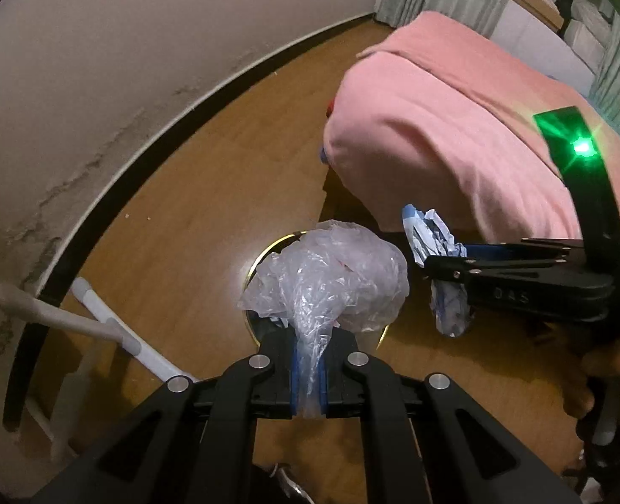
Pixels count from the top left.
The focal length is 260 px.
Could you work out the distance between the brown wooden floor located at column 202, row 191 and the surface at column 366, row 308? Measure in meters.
0.720
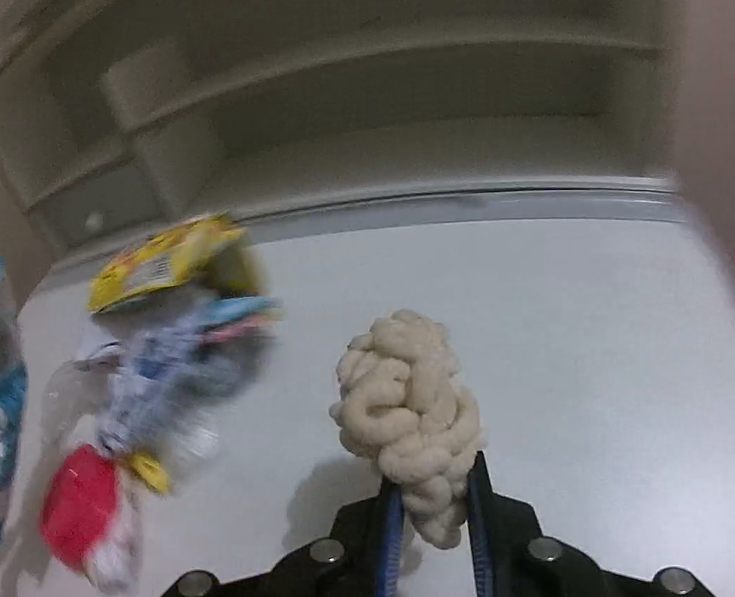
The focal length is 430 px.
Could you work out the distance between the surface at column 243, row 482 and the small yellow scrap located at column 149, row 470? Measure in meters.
0.060
